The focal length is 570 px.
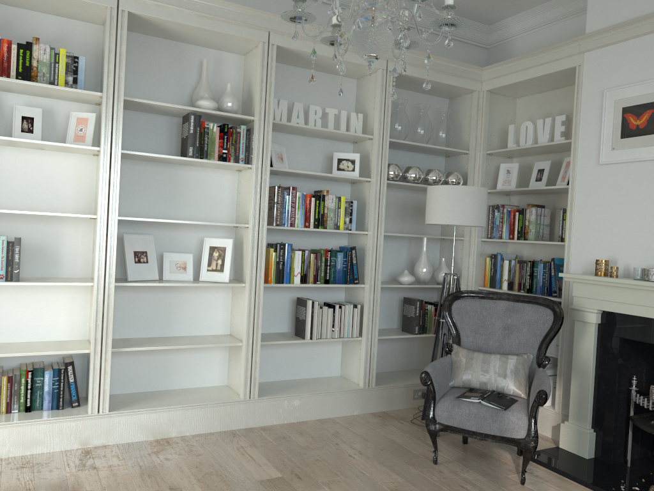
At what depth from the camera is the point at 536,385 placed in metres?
3.27

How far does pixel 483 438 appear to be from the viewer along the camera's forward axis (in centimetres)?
327

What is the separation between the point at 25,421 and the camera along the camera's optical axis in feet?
10.6

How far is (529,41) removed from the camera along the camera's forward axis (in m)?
4.87

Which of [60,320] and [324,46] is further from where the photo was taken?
[324,46]

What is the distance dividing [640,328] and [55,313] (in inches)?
142

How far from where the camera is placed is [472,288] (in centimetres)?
477

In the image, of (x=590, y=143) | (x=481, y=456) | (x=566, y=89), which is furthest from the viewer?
(x=566, y=89)

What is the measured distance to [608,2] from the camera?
3.77 meters

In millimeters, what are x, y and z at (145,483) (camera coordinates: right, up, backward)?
(-953, -1245, -2971)

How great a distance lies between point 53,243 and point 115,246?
0.50m

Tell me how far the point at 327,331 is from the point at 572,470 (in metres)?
1.84

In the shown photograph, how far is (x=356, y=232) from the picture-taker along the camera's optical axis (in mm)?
4302

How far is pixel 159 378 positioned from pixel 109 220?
1224mm

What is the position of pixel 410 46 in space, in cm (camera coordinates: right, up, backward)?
(32, 77, -219)

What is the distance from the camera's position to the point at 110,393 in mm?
3811

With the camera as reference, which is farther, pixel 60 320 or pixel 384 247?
pixel 384 247

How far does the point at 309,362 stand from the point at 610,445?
7.15 ft

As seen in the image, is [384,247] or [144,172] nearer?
[144,172]

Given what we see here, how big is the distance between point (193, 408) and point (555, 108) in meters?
3.58

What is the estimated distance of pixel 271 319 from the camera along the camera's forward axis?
14.3 ft

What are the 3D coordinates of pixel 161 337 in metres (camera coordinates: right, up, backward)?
(-1.15, -0.64, -3.92)

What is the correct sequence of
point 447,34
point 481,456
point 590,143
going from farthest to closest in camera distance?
point 447,34
point 590,143
point 481,456
